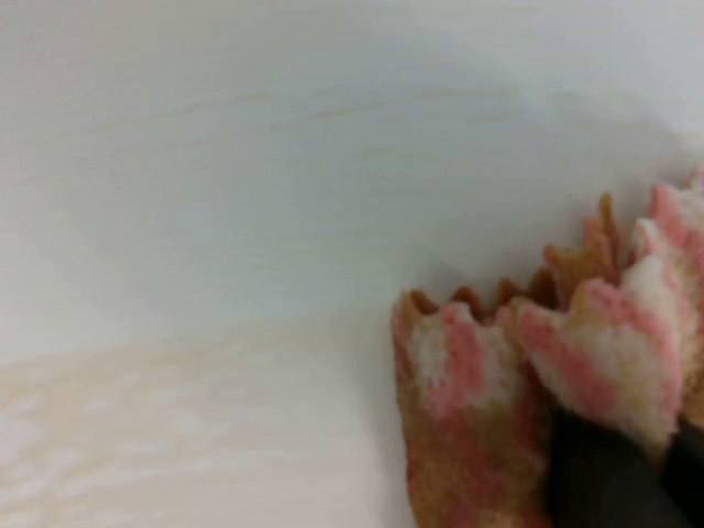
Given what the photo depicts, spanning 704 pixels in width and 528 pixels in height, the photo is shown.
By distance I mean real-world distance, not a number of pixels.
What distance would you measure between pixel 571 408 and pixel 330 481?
6.8 centimetres

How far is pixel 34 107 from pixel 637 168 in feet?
0.47

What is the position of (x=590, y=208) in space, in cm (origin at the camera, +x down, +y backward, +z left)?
(-1.5, -15.6, -5.8)

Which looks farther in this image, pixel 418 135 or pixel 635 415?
pixel 418 135

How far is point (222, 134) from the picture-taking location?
0.520ft

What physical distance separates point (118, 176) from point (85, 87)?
0.073 feet

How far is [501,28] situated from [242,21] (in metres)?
0.06

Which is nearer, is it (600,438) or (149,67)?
(600,438)

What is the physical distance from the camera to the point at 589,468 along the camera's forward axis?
3.89 inches

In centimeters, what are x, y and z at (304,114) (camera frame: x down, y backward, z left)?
(-3.7, -15.7, 0.9)

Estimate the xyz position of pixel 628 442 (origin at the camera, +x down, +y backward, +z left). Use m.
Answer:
(0.025, -0.098, -0.042)

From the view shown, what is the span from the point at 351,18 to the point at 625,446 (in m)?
0.11

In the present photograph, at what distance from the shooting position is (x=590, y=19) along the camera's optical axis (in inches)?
6.10

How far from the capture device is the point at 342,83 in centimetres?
15.6

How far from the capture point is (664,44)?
0.15 metres

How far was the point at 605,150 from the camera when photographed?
15.6 centimetres

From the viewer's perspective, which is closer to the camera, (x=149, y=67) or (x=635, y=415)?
(x=635, y=415)

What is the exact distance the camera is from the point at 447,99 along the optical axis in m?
0.16

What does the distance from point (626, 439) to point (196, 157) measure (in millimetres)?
110

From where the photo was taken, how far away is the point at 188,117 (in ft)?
0.52

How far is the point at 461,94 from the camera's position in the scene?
0.16 metres
